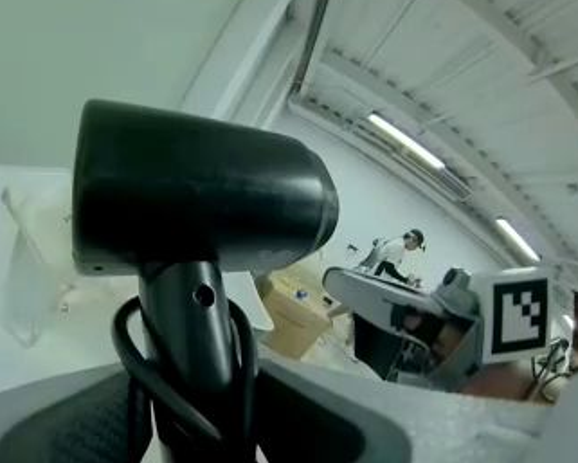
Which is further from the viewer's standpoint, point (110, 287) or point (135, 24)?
point (135, 24)

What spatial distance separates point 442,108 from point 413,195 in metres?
2.011

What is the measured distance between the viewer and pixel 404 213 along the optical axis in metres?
4.874

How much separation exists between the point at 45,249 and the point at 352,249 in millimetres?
4810

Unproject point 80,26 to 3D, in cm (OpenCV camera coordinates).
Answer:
(-44.3, -49.2, 41.1)

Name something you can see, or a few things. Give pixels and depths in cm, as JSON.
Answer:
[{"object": "dryer", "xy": [195, 204], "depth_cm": 8.5}]

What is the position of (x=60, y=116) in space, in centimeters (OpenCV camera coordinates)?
(-56.9, -31.2, 50.5)

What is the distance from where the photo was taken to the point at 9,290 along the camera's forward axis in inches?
10.14

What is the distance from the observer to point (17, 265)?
0.277 metres

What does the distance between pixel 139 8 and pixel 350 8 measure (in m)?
2.392

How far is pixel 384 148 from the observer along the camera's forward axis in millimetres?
4453

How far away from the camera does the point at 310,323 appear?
7.338 feet

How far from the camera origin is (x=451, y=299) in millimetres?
233

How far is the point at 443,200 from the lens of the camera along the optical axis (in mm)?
4680

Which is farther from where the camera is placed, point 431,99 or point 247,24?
point 431,99

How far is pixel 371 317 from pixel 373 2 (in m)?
2.784

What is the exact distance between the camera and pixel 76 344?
279 millimetres

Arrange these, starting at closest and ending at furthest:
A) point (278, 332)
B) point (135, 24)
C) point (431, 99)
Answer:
point (135, 24), point (278, 332), point (431, 99)
